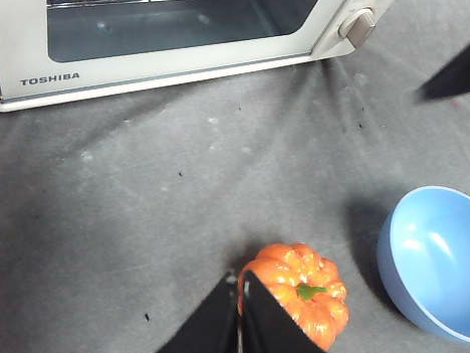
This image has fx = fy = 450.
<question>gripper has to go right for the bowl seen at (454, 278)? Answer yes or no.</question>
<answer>Yes.</answer>
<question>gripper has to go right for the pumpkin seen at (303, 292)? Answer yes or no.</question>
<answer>Yes.</answer>
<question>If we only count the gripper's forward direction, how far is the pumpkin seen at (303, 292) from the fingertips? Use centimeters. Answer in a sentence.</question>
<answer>The pumpkin seen at (303, 292) lies ahead of the gripper tips, along the gripper axis, by 15.3 cm.</answer>
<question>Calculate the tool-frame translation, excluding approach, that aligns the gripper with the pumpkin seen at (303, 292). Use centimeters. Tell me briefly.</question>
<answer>Move 4.4 cm right and 11.4 cm down.</answer>
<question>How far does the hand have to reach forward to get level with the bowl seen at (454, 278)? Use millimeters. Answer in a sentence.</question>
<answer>Along the tool axis, the bowl seen at (454, 278) sits beyond the tool tip by 261 mm.</answer>
